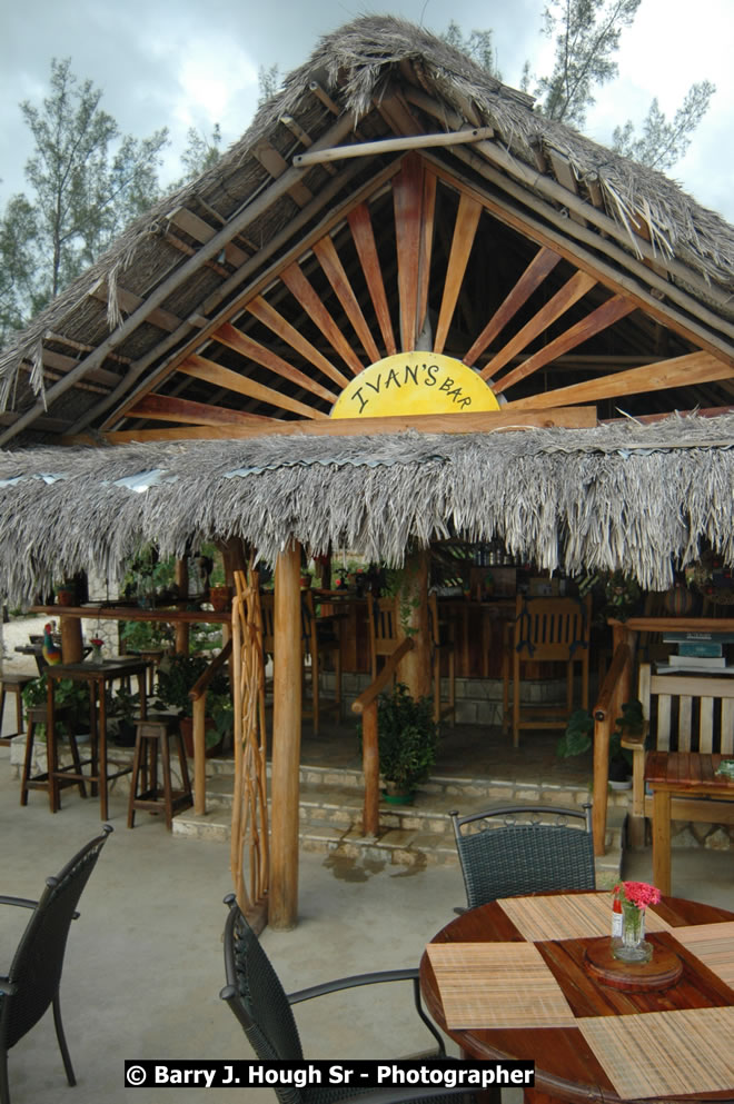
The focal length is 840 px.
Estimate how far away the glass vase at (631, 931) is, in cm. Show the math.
Edge pixels: (632, 904), (631, 963)
True size: about 16.6 cm
Size in pixels = sqrt((632 - 631)^2 + (963 - 904)^2) = 59 px
Depth = focal length * true size / size in pixels = 840 * 16.6 / 59 = 236.3 cm
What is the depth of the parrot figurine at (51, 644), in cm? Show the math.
Edge pixels: (45, 624), (57, 665)
True size: about 34.4 cm
Size in pixels = sqrt((57 - 45)^2 + (665 - 624)^2) = 43 px
Depth = focal length * true size / size in pixels = 840 * 34.4 / 43 = 672.0 cm
